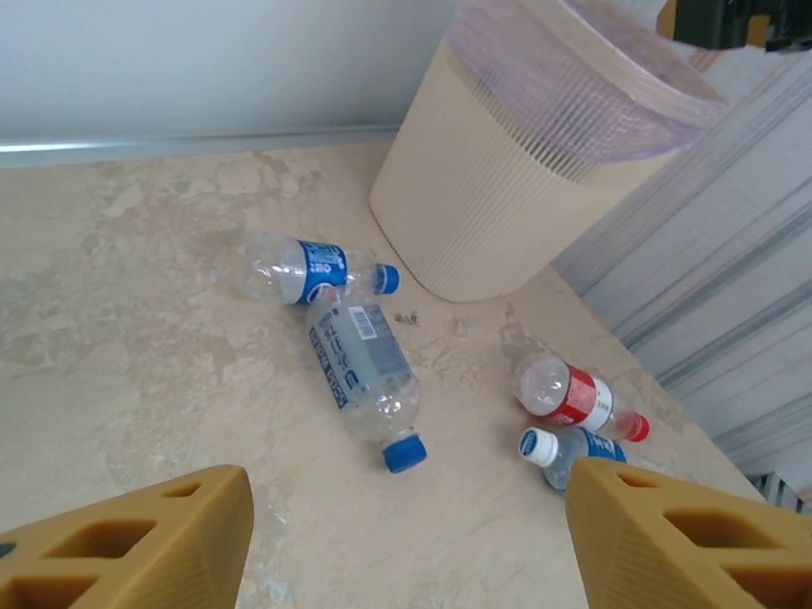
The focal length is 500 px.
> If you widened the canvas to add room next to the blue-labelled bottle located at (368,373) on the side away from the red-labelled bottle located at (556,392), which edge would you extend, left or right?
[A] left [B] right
A
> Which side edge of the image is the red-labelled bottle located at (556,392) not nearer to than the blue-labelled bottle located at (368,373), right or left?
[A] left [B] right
A
